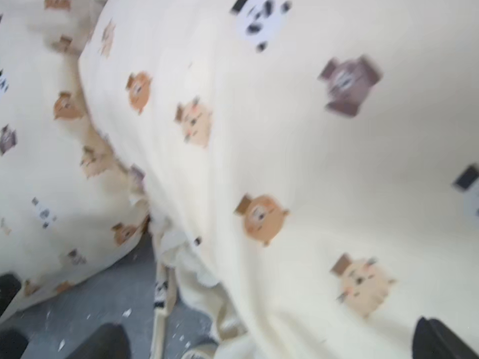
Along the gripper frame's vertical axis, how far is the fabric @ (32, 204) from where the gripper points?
Down 11.9 cm.

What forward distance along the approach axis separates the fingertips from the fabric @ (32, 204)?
Roughly 22.4 cm.

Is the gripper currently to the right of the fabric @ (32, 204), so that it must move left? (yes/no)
Yes.

